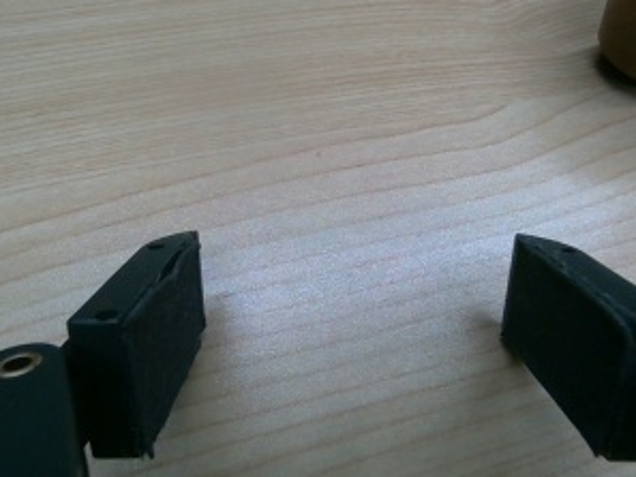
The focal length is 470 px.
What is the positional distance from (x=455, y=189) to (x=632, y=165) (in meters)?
0.053

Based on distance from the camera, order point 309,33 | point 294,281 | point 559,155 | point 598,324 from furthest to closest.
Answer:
1. point 309,33
2. point 559,155
3. point 294,281
4. point 598,324

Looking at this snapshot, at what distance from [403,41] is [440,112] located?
32mm

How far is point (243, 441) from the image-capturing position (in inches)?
3.79

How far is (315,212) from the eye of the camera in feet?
0.404

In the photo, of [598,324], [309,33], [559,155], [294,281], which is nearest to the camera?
[598,324]

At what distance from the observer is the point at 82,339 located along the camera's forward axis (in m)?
0.060

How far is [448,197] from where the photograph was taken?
0.126 metres

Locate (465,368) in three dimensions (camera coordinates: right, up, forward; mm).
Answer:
(33, -29, 105)

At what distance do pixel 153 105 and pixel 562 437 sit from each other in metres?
0.137

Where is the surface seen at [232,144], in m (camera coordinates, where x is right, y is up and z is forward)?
(-0.025, 0.027, 0.134)

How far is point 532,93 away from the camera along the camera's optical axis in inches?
5.74

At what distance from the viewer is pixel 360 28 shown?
158 millimetres

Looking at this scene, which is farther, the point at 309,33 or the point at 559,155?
the point at 309,33

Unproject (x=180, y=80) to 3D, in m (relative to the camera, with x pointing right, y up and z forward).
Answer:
(-0.043, 0.050, 0.145)

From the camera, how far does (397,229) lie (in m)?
0.121

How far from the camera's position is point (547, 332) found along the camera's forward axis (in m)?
0.076

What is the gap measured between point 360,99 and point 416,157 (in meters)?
0.027

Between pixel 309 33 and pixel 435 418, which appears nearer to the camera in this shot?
pixel 435 418

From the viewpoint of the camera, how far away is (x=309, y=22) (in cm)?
16.0

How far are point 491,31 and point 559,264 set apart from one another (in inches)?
4.56

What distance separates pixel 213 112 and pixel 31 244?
2.43 inches

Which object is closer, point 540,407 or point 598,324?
point 598,324
